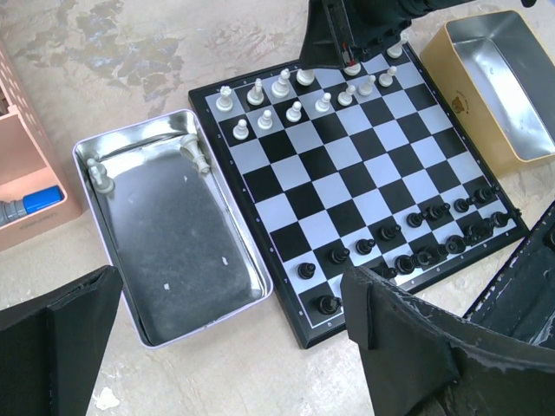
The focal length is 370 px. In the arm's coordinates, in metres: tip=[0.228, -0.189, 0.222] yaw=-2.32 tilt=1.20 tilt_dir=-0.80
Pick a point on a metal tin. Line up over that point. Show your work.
Metal tin: pixel (179, 244)
Going straight down, the gripper lands at: (218, 317)
Offset right in the image ≈ -0.039 m
Offset up in the image ≈ 0.067 m
Image right, in the arm's axes = (cos(yaw), sin(yaw)) = (cos(-2.32), sin(-2.32)) = (-0.681, -0.732)
Image up, in the arm's axes = (-sin(yaw), cos(yaw)) = (0.732, -0.681)
Move = offset right × image right + offset up × image up = -0.039 × (-0.681, -0.732) + 0.067 × (0.732, -0.681) = (0.076, -0.017) m
New position = tip + move = (0.228, -0.189) + (0.076, -0.017) = (0.304, -0.206) m
Distance to move = √(0.076² + (-0.017)²) = 0.078 m
Lined up before the move (within 0.02 m)? 0.078 ≥ 0.02, so no
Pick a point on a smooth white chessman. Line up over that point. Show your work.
Smooth white chessman: pixel (256, 97)
Going straight down, the gripper lands at: (218, 317)
Offset right in the image ≈ 0.030 m
Offset up in the image ≈ 0.220 m
Image right, in the arm's axes = (cos(yaw), sin(yaw)) = (cos(-2.32), sin(-2.32)) = (-0.681, -0.732)
Image up, in the arm's axes = (-sin(yaw), cos(yaw)) = (0.732, -0.681)
Move = offset right × image right + offset up × image up = 0.030 × (-0.681, -0.732) + 0.220 × (0.732, -0.681) = (0.141, -0.172) m
New position = tip + move = (0.228, -0.189) + (0.141, -0.172) = (0.369, -0.361) m
Distance to move = √(0.141² + (-0.172)²) = 0.222 m
Lined up before the move (within 0.02 m)? 0.222 ≥ 0.02, so no
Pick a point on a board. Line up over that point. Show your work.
Board: pixel (332, 173)
Going straight down, the gripper lands at: (218, 317)
Offset right in the image ≈ 0.112 m
Offset up in the image ≈ 0.145 m
Image right, in the arm's axes = (cos(yaw), sin(yaw)) = (cos(-2.32), sin(-2.32)) = (-0.681, -0.732)
Image up, in the arm's axes = (-sin(yaw), cos(yaw)) = (0.732, -0.681)
Move = offset right × image right + offset up × image up = 0.112 × (-0.681, -0.732) + 0.145 × (0.732, -0.681) = (0.030, -0.181) m
New position = tip + move = (0.228, -0.189) + (0.030, -0.181) = (0.258, -0.370) m
Distance to move = √(0.030² + (-0.181)²) = 0.183 m
Lined up before the move (within 0.02 m)? 0.183 ≥ 0.02, so no
